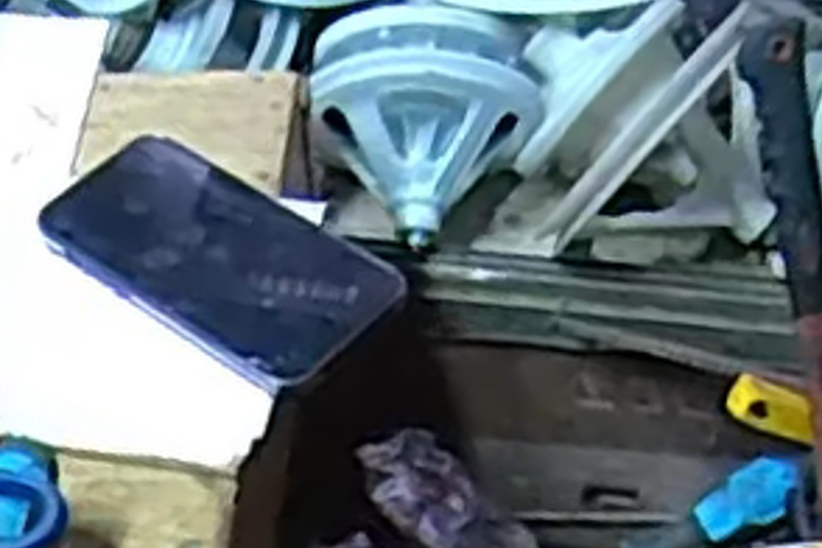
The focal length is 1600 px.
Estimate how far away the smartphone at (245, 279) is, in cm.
69.6
